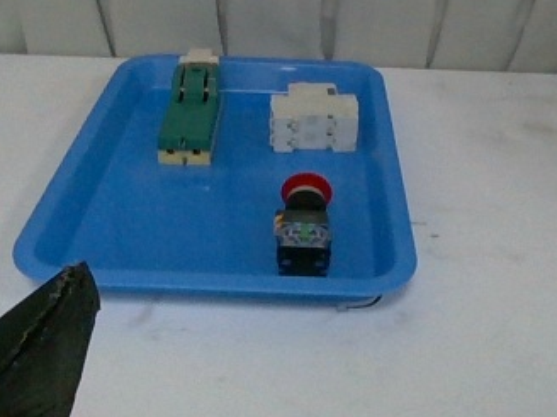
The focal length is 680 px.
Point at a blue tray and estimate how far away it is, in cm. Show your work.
Pixel: (157, 229)
Edges: (59, 169), (401, 186)
Size in the image = √((401 - 59)² + (186 - 169)²) = 342 px
True size ≈ 26.0 cm
Distance = focal length × true size / size in the image = 680 × 26.0 / 342 = 51.7 cm
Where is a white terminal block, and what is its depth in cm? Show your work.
Pixel: (311, 116)
Edges: (270, 117), (357, 117)
Size in the image = 357 - 270 = 87 px
True size ≈ 7.4 cm
Distance = focal length × true size / size in the image = 680 × 7.4 / 87 = 57.8 cm
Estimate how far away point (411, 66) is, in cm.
74.0
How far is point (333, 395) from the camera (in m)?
0.387
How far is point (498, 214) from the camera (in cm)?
53.4
